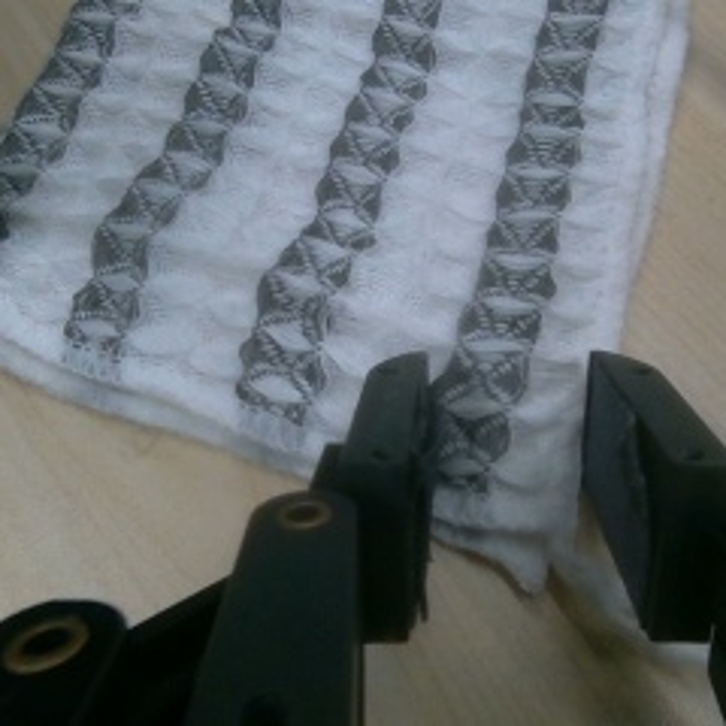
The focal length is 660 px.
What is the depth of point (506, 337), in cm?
11.5
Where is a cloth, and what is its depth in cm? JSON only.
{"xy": [316, 189], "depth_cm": 13.2}
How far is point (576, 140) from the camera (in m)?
0.135
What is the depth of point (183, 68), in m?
0.147
